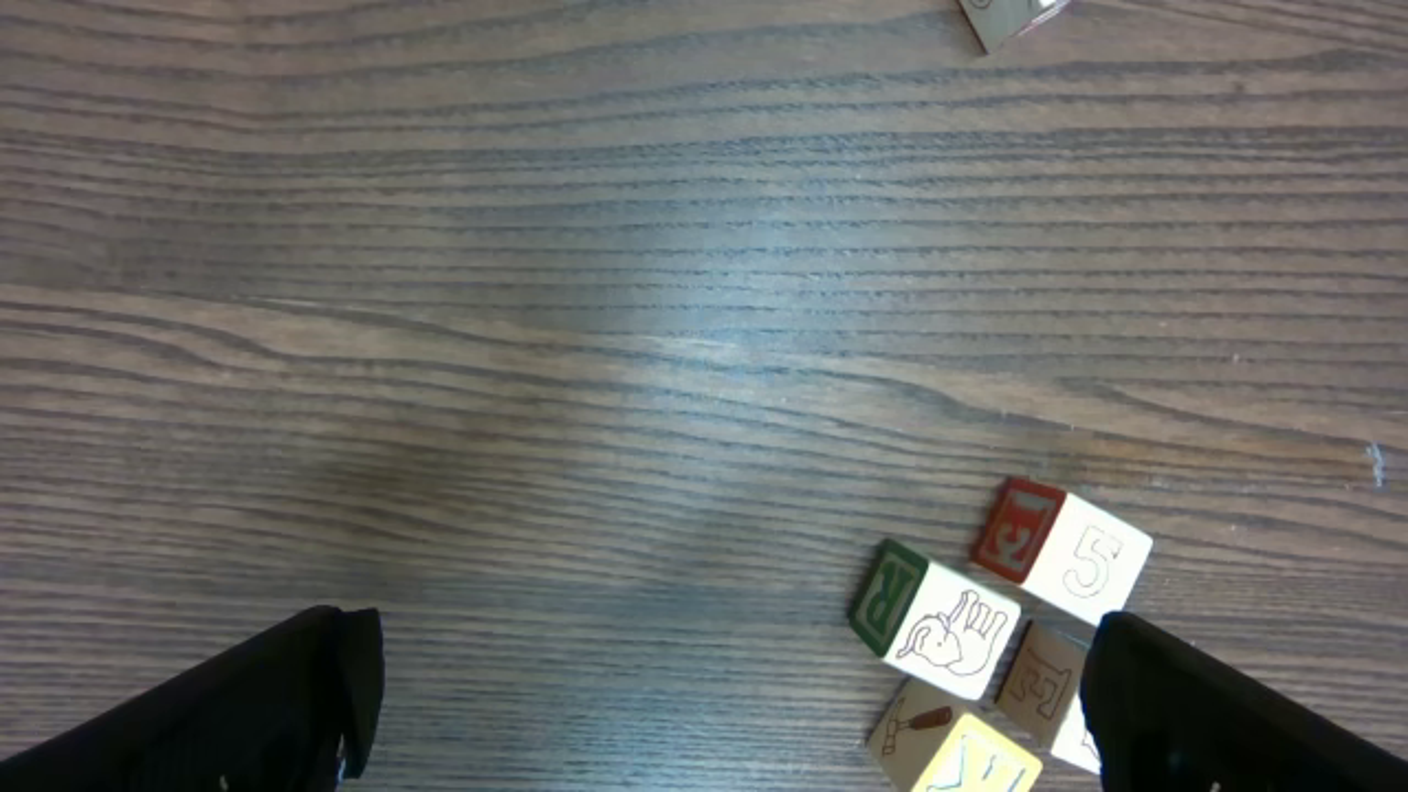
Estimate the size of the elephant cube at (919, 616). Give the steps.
Physical size ~ 4.1 cm
Edge pixels: (862, 588), (1000, 657)
Size in pixels = sqrt((1000 - 862)**2 + (657 - 588)**2) = 154 px
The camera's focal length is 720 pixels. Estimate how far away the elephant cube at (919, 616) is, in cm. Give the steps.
Depth = focal length * physical size / size in pixels = 720 * 4.1 / 154 = 19.2 cm
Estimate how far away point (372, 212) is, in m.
0.195
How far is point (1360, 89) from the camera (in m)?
0.238
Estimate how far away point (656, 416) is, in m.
0.208
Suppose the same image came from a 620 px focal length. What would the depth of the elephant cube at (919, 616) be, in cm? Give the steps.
Depth = focal length * physical size / size in pixels = 620 * 4.1 / 154 = 16.5 cm
